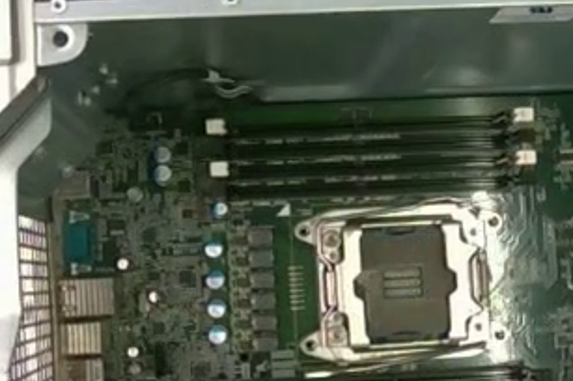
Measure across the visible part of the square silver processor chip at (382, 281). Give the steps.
True span ≈ 8.3 cm
Edge pixels: (320, 284), (488, 276)
Apparent span = √((488 − 320)² + (284 − 276)²) = 168 px
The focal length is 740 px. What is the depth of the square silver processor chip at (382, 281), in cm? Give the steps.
Depth = focal length × true span ÷ apparent span = 740 × 8.3 ÷ 168 = 36.6 cm
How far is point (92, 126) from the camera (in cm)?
29.7
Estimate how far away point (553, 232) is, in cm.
36.6
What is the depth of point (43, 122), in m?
0.23
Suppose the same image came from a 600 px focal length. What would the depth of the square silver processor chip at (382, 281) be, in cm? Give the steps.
Depth = focal length × true span ÷ apparent span = 600 × 8.3 ÷ 168 = 29.6 cm
